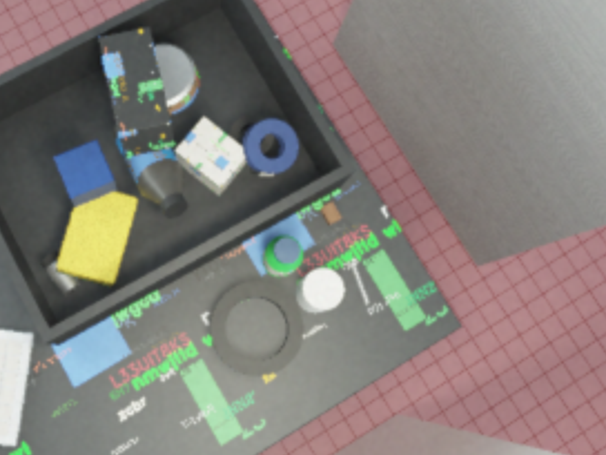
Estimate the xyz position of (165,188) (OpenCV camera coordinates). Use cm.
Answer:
(-16.1, -4.6, 105.1)

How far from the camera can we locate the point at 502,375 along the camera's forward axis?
2008 millimetres

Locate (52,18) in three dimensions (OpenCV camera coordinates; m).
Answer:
(-0.571, -0.475, 1.994)

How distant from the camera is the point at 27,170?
3.677ft

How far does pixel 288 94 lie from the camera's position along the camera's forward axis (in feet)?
3.61

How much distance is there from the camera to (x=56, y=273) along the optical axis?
42.62 inches

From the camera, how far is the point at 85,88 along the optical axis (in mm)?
1145

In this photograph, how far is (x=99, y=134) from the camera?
1139 millimetres

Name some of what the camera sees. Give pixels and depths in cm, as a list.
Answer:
- sponge [96,239]: 107.4 cm
- box [137,92]: 99.9 cm
- cylinder [319,291]: 106.9 cm

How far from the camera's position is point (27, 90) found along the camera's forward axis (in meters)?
1.08

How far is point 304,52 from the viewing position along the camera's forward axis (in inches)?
81.00
